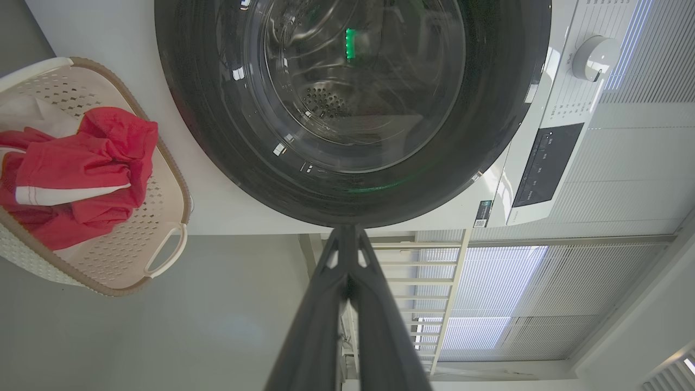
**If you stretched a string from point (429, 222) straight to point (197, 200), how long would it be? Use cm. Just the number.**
44.1

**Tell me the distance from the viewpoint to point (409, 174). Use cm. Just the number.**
40.7

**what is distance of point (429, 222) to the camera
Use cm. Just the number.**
50.1

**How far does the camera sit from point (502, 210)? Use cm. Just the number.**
48.9

